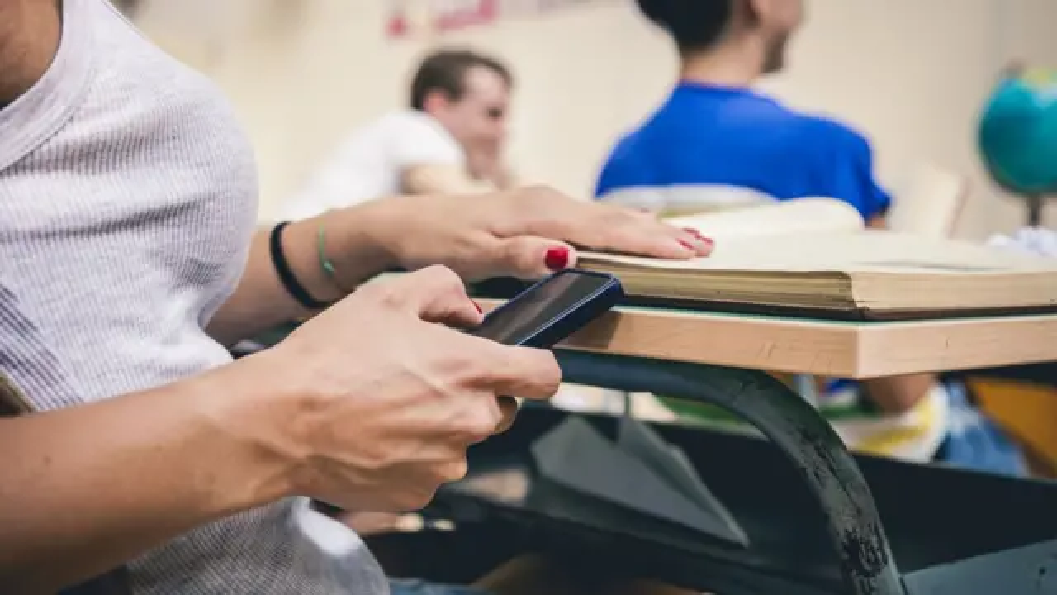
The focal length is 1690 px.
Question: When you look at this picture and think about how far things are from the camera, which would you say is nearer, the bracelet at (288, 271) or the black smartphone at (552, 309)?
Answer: That's the black smartphone.

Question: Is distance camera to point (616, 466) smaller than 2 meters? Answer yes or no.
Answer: Yes.

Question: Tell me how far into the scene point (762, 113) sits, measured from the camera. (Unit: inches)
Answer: Approximately 67.2 inches.

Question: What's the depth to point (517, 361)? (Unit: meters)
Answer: It's 0.840 meters away.

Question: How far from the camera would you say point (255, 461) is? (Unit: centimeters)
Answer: I'd estimate 79.5 centimeters.

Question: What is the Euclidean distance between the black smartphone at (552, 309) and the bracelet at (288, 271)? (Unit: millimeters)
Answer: That's roughly 327 millimeters.

